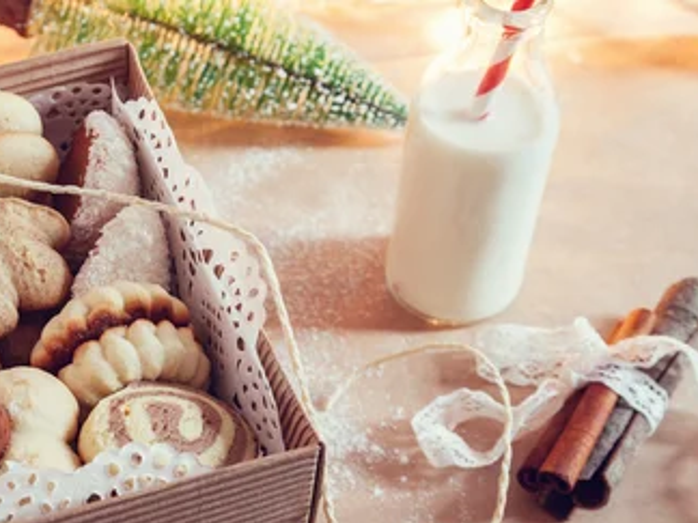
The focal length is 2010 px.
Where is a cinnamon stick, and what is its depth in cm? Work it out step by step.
Pixel: (671, 326)
Opposite edges: (580, 504), (696, 278)
Span in pixels = √((696 − 580)² + (504 − 278)²) = 254 px
True span ≈ 8.6 cm
Distance from the camera = focal length × true span / span in pixels = 2010 × 8.6 / 254 = 68.1 cm
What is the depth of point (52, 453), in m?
0.560
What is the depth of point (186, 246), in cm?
60.8
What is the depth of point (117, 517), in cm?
52.8
